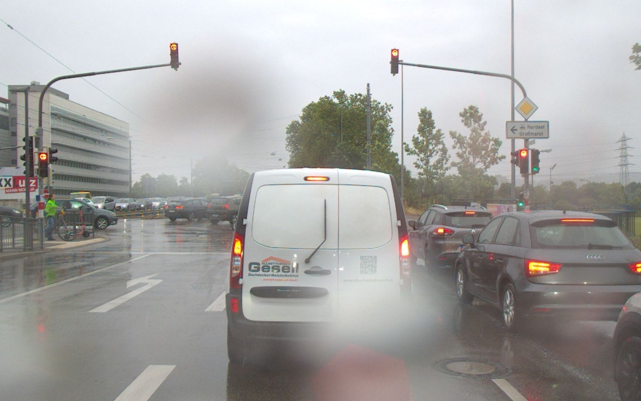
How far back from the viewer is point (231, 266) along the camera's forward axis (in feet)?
18.9

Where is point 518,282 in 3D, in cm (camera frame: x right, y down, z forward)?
(225, 88, 733)

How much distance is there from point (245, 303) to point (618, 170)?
64.9 feet

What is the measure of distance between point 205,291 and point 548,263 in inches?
156

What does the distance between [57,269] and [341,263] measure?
66.9 feet

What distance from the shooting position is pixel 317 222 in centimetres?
576

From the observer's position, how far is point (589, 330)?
7.04 meters

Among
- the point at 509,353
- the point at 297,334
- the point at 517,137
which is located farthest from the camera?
the point at 517,137

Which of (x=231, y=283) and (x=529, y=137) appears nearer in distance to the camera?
(x=231, y=283)

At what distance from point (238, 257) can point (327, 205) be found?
0.91 metres

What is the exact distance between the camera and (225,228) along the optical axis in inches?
223

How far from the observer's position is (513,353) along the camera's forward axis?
7382 mm

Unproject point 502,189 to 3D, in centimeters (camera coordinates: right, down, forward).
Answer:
(655, -37, 2326)

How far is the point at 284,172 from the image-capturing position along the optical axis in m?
5.83

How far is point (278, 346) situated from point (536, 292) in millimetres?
3191

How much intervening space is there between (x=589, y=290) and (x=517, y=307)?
33.7 inches

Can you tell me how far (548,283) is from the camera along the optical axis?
7.24m

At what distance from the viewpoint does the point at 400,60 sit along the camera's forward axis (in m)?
23.1

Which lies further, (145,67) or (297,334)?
(145,67)

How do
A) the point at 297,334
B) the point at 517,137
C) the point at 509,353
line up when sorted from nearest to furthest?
the point at 297,334 → the point at 509,353 → the point at 517,137

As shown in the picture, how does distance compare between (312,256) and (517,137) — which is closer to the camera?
(312,256)

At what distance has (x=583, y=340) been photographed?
7100mm

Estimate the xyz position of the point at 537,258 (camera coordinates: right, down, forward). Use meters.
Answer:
(2.48, 0.63, 7.39)
